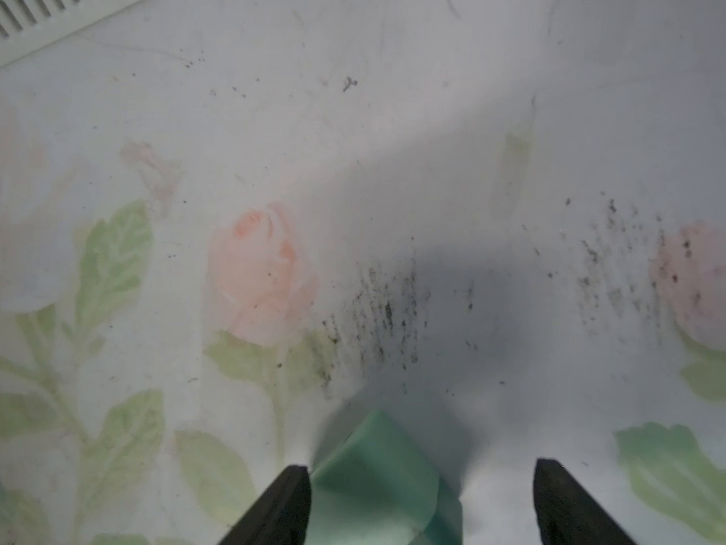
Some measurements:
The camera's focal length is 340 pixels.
Does the camera see the surface at <63, 246> from a shorter distance than the surface at <587, 473>? Yes or no?
No

please estimate depth for the surface at <620, 355>
[mm]
Around 103 millimetres

How far is it from the surface at <288, 359> over to the surface at <607, 356>? [mm]
Around 116 millimetres

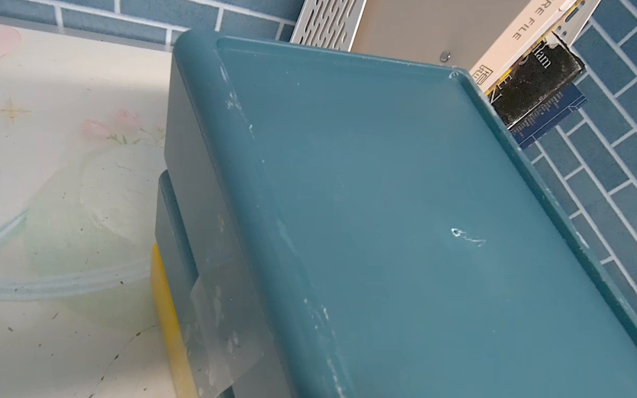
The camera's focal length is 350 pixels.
Does the camera see the surface at <224, 183> from a shorter distance than the surface at <7, 263>? Yes or no?
Yes

please estimate depth for the surface at <353, 267>
[mm]
Around 117 millimetres

How far is it from the surface at <7, 263> over to the surface at <353, 267>? [mm]
Around 299 millimetres

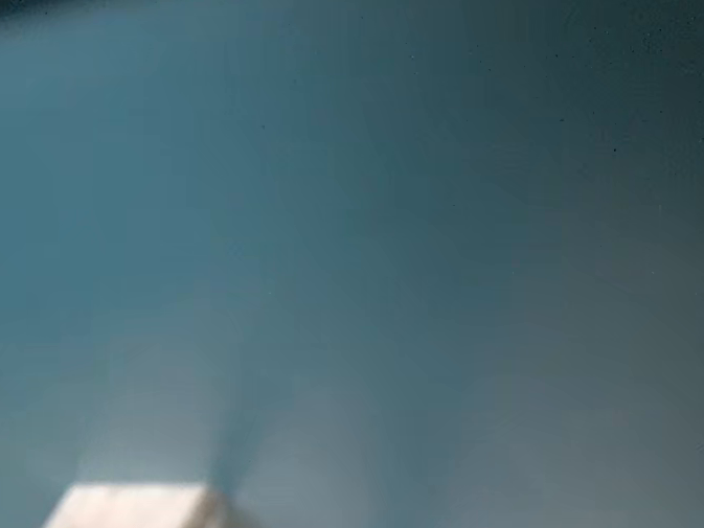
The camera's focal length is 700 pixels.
please estimate depth for the surface at <268, 203>
[mm]
Around 39 millimetres

How far is it from the surface at <178, 431> over to the surface at <141, 167>? [mm]
Around 21 millimetres

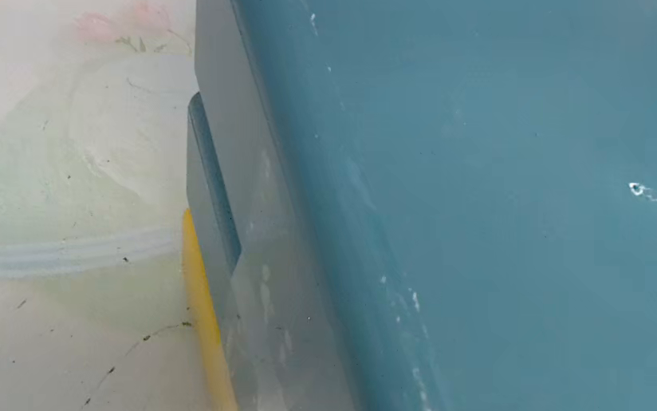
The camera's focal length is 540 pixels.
please estimate depth for the surface at <231, 77>
[mm]
Around 138 millimetres

How far is it from the surface at <523, 355> over to the surface at <550, 25>? [mm]
Around 103 millimetres

